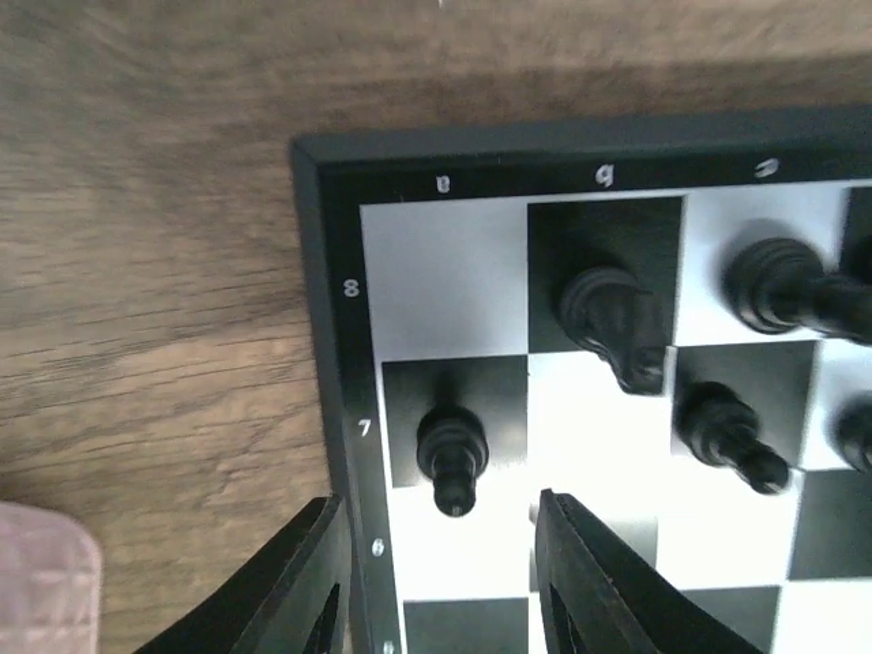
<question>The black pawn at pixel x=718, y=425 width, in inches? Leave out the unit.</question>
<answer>0.5</answer>
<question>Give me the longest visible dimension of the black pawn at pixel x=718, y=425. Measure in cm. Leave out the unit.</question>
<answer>2.7</answer>
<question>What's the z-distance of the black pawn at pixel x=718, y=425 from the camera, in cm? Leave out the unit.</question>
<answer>11.3</answer>
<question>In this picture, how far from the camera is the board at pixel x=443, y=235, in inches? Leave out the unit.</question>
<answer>4.2</answer>
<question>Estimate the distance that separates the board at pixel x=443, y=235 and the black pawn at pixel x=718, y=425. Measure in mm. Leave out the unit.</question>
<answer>71</answer>
